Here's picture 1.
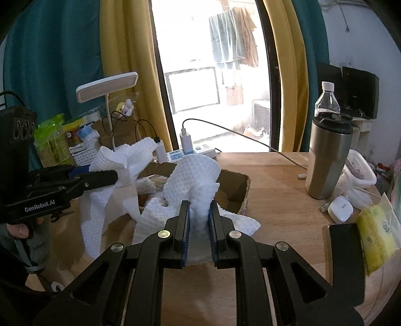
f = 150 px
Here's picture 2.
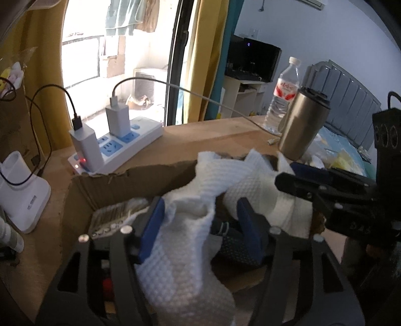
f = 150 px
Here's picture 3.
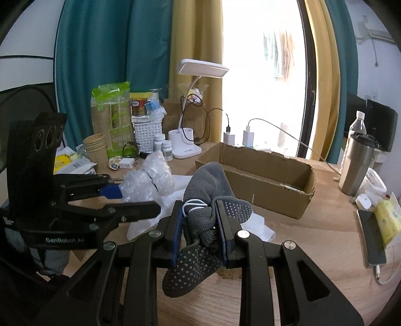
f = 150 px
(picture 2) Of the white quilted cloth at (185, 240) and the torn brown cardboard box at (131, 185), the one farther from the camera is the torn brown cardboard box.
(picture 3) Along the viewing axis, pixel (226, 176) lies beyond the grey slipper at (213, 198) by 18 cm.
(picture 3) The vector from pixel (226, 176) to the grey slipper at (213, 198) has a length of 19 cm.
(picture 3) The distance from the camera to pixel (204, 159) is 38 cm.
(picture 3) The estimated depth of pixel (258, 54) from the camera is 137 cm.
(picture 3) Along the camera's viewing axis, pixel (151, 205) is 14 cm out.
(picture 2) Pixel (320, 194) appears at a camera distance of 9 cm.
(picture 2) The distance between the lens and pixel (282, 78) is 31 cm.
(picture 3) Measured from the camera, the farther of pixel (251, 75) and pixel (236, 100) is pixel (236, 100).
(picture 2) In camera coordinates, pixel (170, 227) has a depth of 10 cm.
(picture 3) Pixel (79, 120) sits 53 cm from the camera.
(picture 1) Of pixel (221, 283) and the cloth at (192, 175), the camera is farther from pixel (221, 283).
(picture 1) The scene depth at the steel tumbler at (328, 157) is 20 cm.
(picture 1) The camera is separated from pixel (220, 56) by 139 cm.
